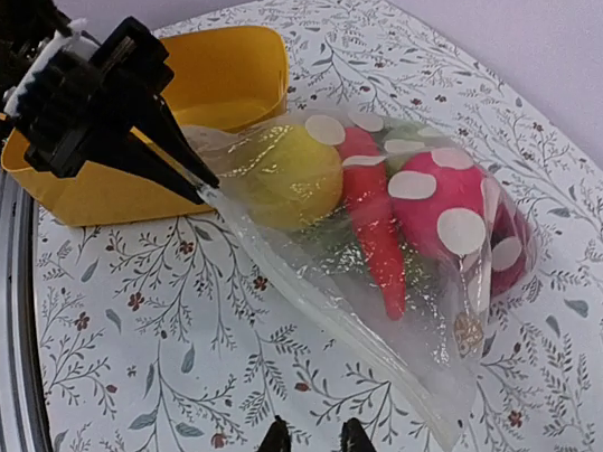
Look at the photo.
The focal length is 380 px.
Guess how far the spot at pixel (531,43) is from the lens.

0.443 meters

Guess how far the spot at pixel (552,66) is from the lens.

0.429 meters

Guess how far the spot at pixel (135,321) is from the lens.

0.323 meters

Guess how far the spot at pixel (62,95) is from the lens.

0.161 meters

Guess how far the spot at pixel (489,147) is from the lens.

0.428 meters

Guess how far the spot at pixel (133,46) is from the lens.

0.173 meters

